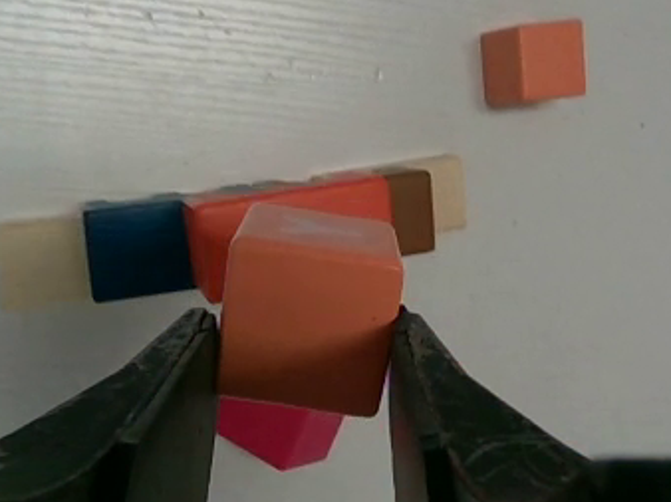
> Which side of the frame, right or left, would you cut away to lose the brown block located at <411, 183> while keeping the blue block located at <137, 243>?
right
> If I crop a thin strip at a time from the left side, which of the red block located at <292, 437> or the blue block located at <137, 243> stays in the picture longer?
the red block
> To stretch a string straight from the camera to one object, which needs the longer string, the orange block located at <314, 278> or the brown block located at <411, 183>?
the brown block
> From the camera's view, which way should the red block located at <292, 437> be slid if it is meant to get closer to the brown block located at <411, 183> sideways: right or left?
right
